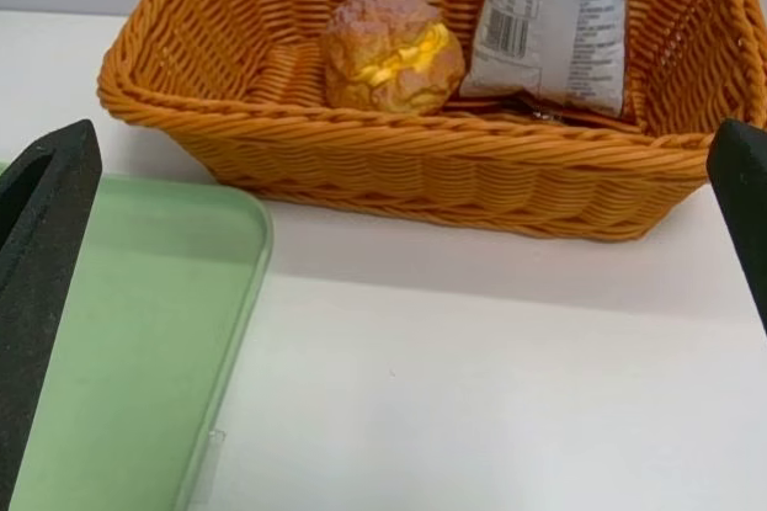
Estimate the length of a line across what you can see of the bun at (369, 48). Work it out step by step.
Physical size ≈ 7.5 cm
Edges: (320, 48), (461, 48)
Size in pixels = 461 − 320 = 141 px
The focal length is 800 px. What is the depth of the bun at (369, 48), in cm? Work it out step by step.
Depth = focal length × physical size ÷ size in pixels = 800 × 7.5 ÷ 141 = 42.6 cm
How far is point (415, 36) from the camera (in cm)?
41.4
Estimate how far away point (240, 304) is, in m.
0.374
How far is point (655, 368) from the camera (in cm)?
33.8
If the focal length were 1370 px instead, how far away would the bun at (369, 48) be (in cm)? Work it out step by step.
Depth = focal length × physical size ÷ size in pixels = 1370 × 7.5 ÷ 141 = 72.9 cm
